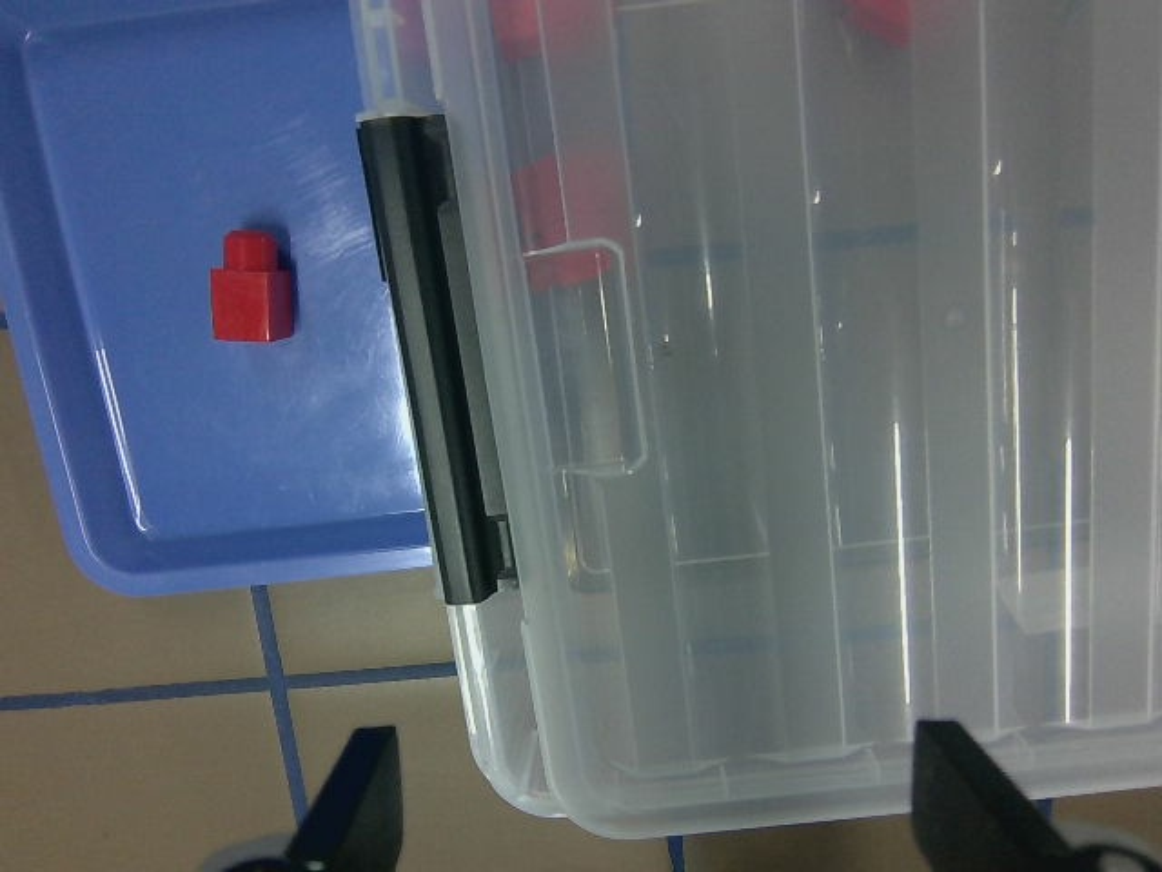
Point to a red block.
(249, 297)

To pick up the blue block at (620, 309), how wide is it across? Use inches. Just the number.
Not in view.

